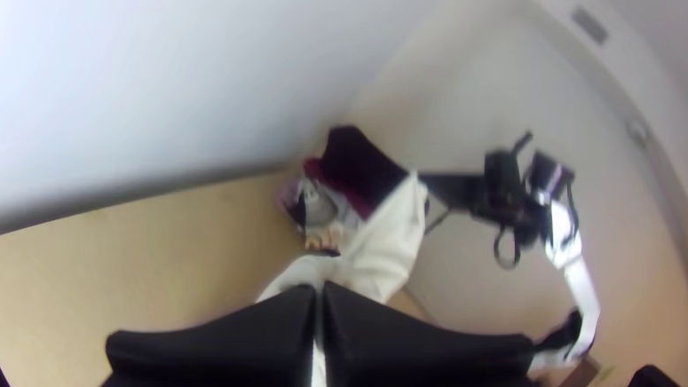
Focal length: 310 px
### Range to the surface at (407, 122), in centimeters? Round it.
96

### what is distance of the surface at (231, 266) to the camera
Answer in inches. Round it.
20

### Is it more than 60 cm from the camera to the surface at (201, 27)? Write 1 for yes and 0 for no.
0

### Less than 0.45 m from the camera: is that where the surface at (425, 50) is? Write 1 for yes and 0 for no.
0

